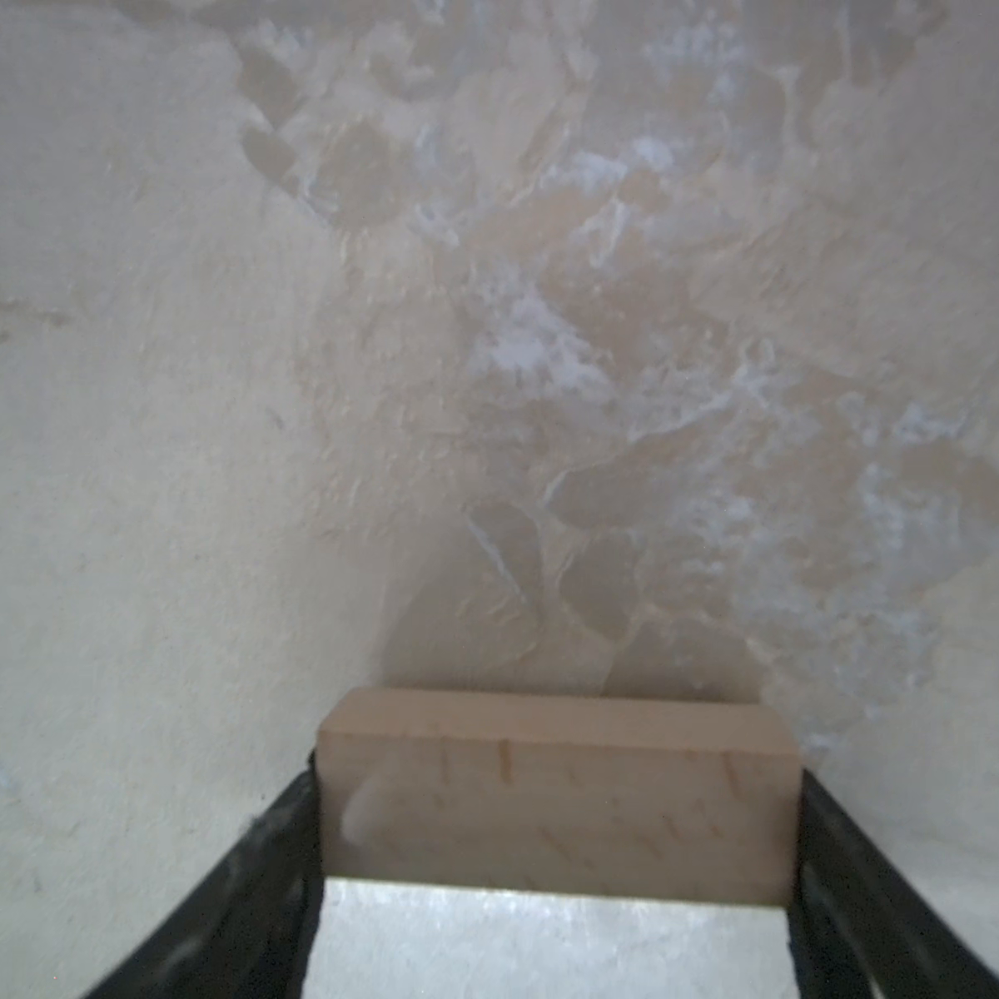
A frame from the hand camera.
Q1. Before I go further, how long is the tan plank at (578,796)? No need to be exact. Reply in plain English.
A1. The real-world length of the tan plank at (578,796) comes to approximately 7 centimetres.

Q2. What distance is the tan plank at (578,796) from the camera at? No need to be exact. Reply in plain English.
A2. The image puts the tan plank at (578,796) at a depth of 9 centimetres.

